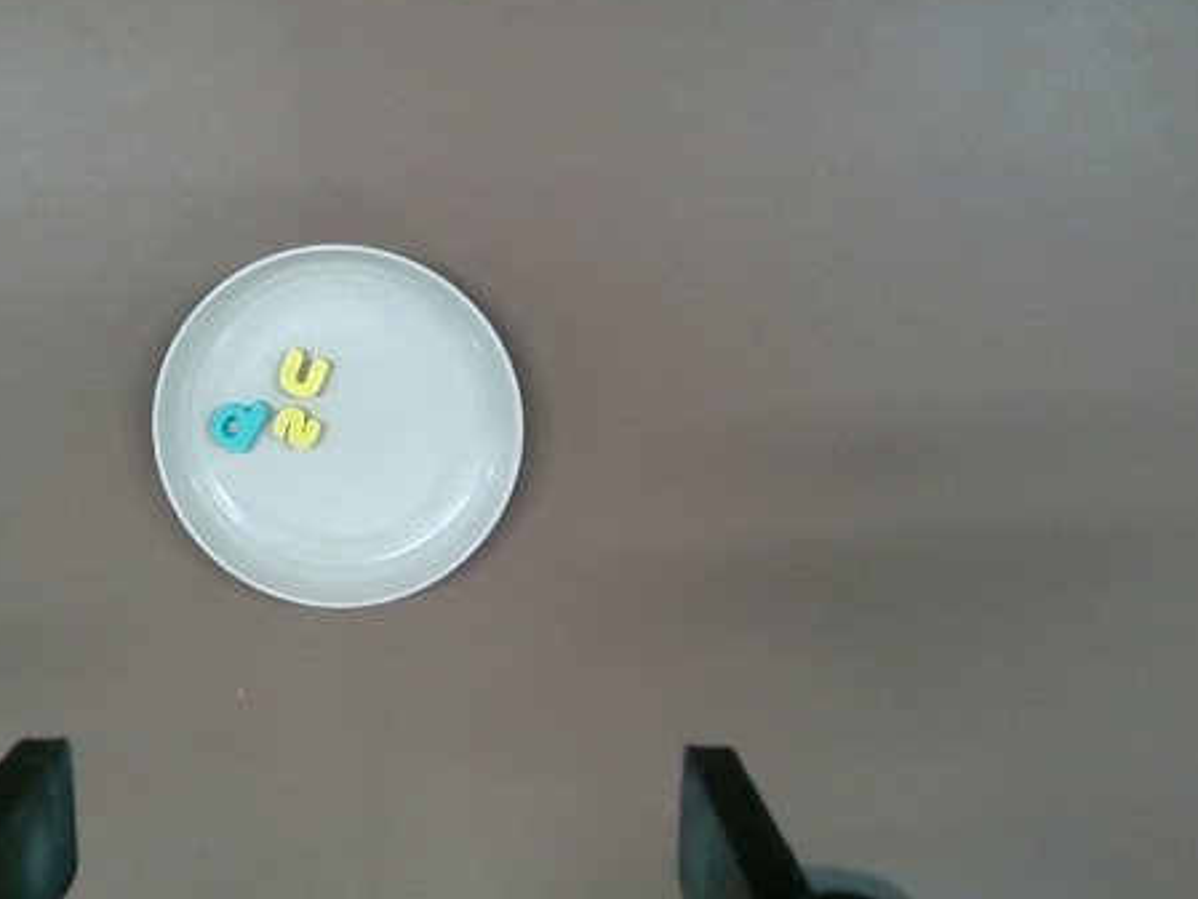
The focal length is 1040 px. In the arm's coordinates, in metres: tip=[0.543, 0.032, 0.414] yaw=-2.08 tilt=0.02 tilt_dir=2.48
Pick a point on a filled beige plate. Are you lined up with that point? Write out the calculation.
Filled beige plate: pixel (396, 537)
Spot straight below the gripper: (430, 402)
Error right in the image ~ -0.020 m
Error up in the image ~ -0.077 m
Image right, in the arm's axes = (cos(yaw), sin(yaw)) = (cos(-2.08), sin(-2.08)) = (-0.487, -0.873)
Image up, in the arm's axes = (-sin(yaw), cos(yaw)) = (0.873, -0.487)
Move = error right * image right + error up * image up = -0.020 * (-0.487, -0.873) + (-0.077) * (0.873, -0.487) = (-0.057, 0.055) m
Goal = tip + move = (0.543, 0.032) + (-0.057, 0.055) = (0.486, 0.087) m
Distance to move = sqrt((-0.057)**2 + 0.055**2) = 0.079 m
Lined up (within 0.02 m)? 0.079 >= 0.02, so no
